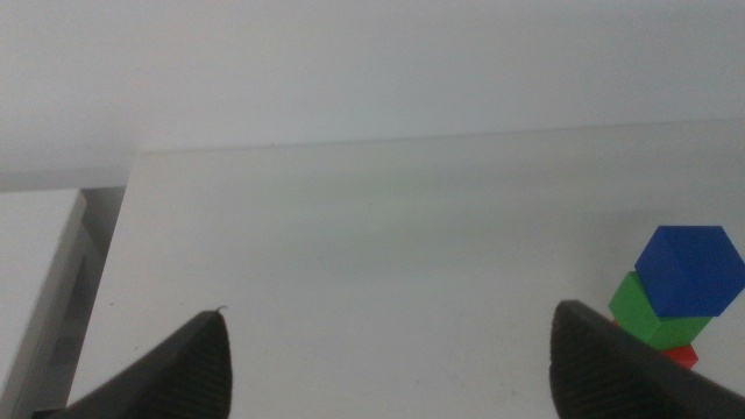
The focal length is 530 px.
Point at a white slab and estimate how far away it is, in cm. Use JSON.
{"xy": [389, 255], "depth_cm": 57.1}
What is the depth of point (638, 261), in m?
0.423
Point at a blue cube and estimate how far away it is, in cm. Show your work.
Location: (689, 265)
Opposite edges: (690, 226), (690, 315)
Size in pixels = 315 - 226 = 89 px
Real size ≈ 6.7 cm
Depth = focal length * real size / size in pixels = 530 * 6.7 / 89 = 39.9 cm
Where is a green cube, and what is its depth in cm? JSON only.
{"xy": [664, 332], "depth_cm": 41.4}
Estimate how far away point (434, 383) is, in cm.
47.2
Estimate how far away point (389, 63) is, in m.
0.630
